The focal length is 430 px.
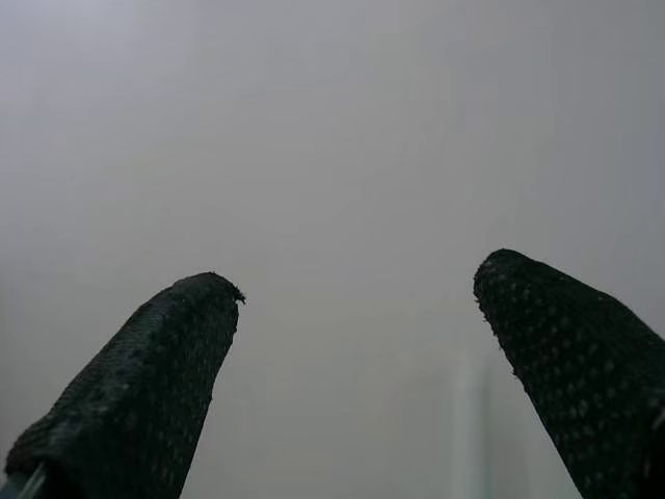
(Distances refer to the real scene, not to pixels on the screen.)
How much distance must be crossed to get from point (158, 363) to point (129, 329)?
0.41 inches

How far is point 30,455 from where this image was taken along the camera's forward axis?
52mm

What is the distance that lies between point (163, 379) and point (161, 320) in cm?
1.1

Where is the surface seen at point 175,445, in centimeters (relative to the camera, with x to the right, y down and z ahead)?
(-2.5, 3.1, 6.6)

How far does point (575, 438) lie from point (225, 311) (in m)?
0.07

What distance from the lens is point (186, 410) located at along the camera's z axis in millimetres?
70

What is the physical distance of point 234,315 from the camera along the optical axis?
0.10 metres

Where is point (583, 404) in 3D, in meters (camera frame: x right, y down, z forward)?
(0.039, 0.025, 0.066)

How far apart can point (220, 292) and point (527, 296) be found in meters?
0.06

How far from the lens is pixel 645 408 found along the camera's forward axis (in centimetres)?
5.6

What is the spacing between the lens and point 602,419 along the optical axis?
0.204ft

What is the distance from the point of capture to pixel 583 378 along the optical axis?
2.57 inches

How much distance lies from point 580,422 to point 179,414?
64 mm

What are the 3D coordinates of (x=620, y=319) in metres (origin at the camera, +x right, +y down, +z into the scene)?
(0.046, 0.012, 0.067)

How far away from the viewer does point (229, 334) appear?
0.10 metres

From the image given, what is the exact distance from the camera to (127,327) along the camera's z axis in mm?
70

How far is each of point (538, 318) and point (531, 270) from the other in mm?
12

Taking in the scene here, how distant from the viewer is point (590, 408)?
6.4 centimetres
